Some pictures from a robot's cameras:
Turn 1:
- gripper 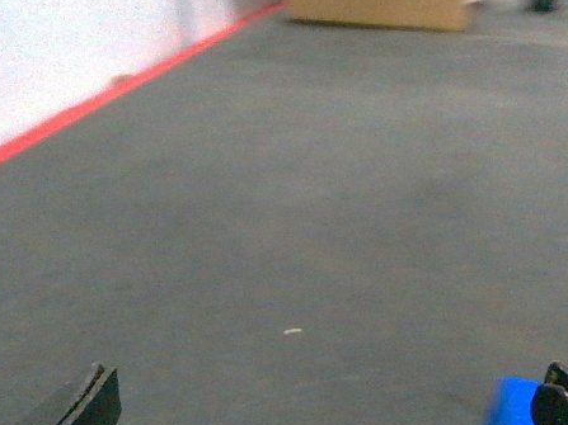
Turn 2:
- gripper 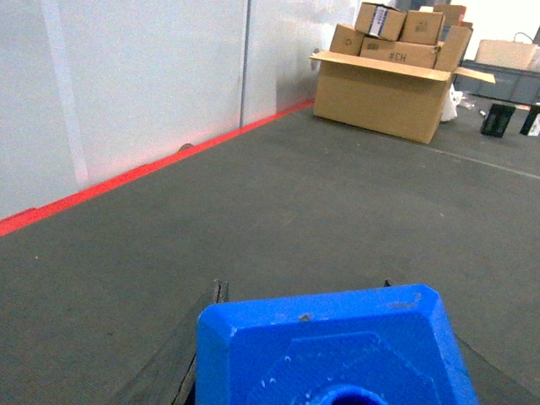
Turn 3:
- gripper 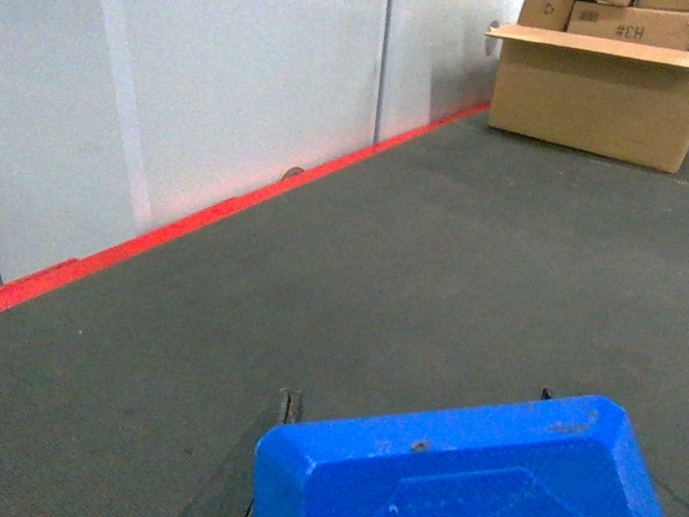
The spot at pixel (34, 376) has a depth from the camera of 472 mm.
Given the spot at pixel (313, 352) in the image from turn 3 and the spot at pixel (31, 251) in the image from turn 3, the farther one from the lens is the spot at pixel (31, 251) in the image from turn 3.
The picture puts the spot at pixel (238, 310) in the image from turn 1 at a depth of 401 mm.
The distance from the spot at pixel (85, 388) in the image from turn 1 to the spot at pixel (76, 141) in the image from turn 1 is 686 mm.
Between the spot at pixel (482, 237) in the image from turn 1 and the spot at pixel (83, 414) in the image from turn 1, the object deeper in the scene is the spot at pixel (482, 237) in the image from turn 1.
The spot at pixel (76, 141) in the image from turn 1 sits 713 mm from the camera.
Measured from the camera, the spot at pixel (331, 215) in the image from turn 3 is 817 mm away.
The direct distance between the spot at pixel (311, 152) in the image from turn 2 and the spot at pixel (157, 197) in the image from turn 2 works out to 512 mm.
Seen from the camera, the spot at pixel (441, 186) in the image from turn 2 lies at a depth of 921 mm.
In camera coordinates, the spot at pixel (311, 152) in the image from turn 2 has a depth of 1031 mm.
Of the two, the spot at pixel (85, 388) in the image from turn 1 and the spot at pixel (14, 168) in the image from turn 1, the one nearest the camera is the spot at pixel (85, 388) in the image from turn 1.
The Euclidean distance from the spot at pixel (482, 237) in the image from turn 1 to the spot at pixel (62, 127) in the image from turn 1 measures 598 mm.
